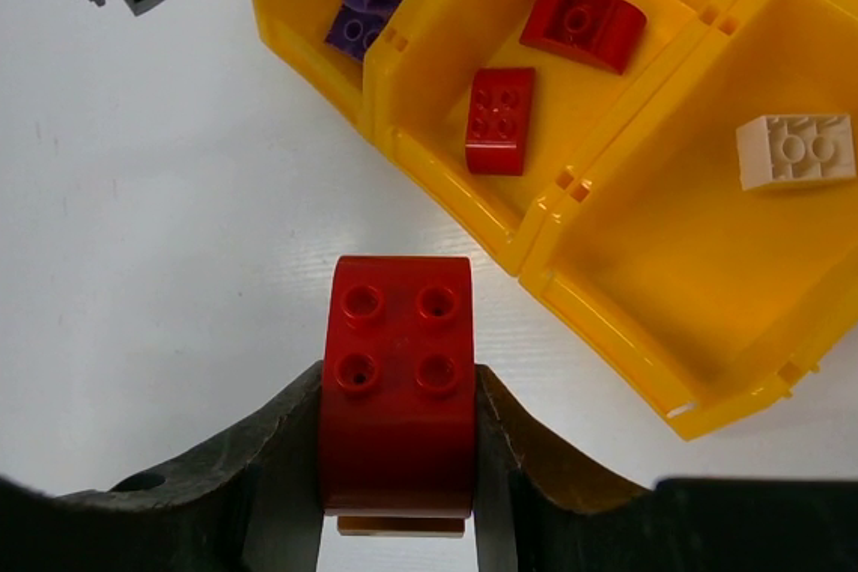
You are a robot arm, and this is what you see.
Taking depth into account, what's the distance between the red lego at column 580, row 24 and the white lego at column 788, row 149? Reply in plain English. 0.13 m
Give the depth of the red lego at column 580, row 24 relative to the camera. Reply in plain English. It's roughly 0.32 m from the lens.
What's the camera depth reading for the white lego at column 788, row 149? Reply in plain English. I'd say 0.28 m.
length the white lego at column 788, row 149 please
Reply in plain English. It's about 0.05 m long.
